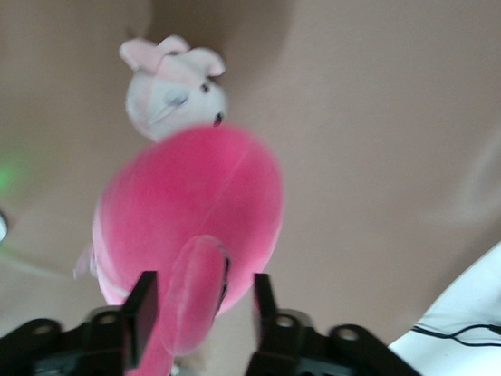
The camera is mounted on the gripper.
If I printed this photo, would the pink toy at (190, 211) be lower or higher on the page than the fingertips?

Higher.

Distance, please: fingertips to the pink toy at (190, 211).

5.7cm.

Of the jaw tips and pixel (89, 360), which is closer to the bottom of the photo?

Pixel (89, 360).

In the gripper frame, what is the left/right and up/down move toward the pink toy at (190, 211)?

1.0cm left, then 3.7cm up.

